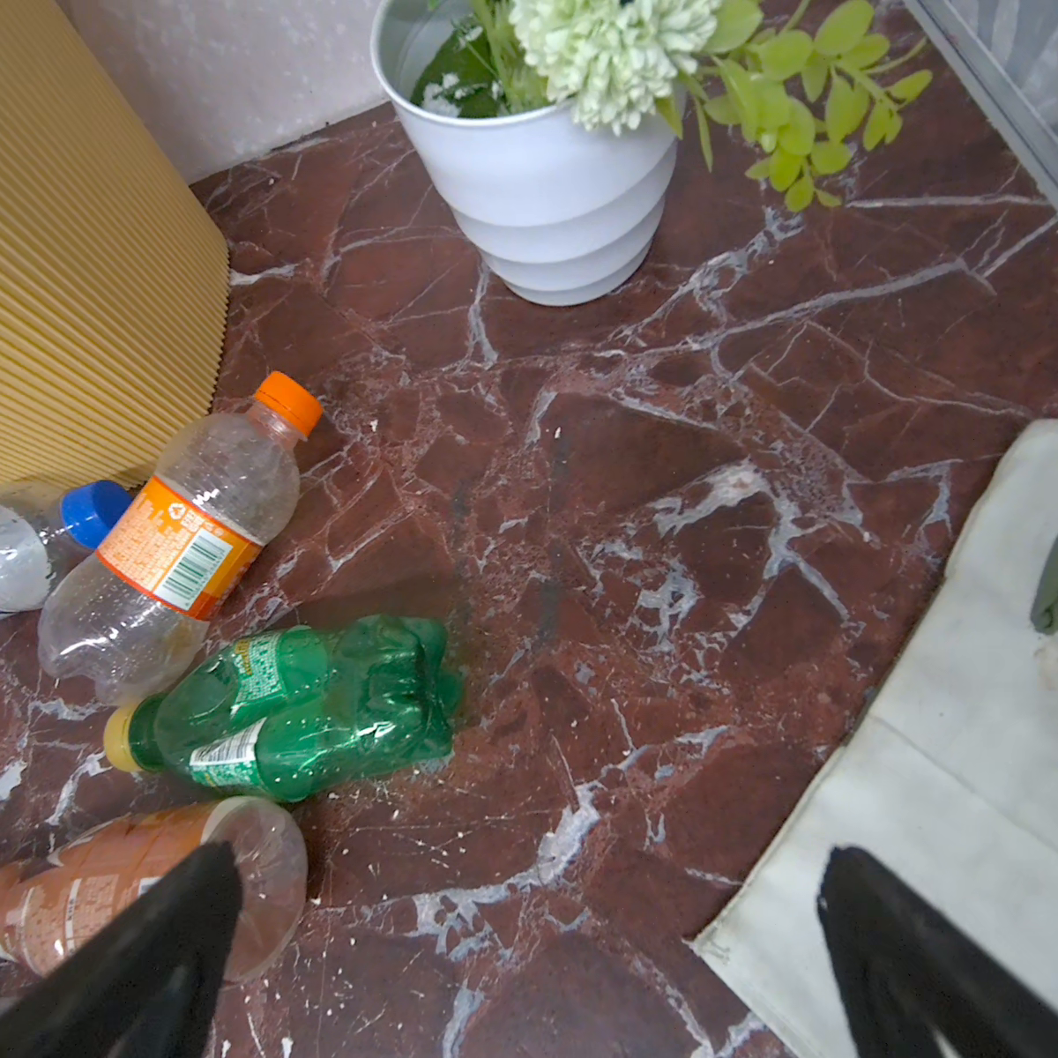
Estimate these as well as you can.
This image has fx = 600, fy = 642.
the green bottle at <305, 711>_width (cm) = 6.8
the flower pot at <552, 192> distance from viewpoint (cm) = 23.6
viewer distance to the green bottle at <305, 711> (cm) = 22.7
